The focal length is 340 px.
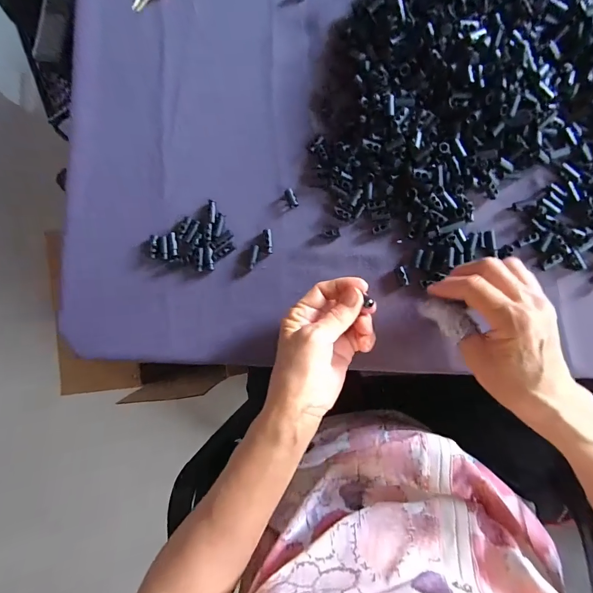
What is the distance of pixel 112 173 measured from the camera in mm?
366

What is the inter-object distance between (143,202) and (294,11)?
10.20 inches

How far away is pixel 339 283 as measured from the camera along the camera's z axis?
0.286 m

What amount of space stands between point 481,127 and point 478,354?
20.0cm

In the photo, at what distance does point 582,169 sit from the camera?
0.281 metres

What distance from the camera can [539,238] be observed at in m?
0.288

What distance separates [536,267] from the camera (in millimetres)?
291

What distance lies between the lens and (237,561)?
29.6 cm

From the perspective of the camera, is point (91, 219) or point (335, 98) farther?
point (91, 219)

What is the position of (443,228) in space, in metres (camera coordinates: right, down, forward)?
(0.134, -0.063, 0.297)

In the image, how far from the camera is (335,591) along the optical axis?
0.795 feet

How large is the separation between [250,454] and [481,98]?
35.4 centimetres

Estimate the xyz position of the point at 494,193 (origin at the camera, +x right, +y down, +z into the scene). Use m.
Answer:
(0.180, -0.095, 0.292)

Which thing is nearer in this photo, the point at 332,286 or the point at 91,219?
the point at 332,286

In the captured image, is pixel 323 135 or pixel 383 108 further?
pixel 323 135

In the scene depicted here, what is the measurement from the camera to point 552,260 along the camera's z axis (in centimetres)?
28.8

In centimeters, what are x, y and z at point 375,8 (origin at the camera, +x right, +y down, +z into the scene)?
(7.5, -27.4, 29.8)

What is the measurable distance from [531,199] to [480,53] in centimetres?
13.5

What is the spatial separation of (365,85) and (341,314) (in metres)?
0.215

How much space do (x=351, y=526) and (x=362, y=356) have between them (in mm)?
134

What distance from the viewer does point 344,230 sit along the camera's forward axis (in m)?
0.325
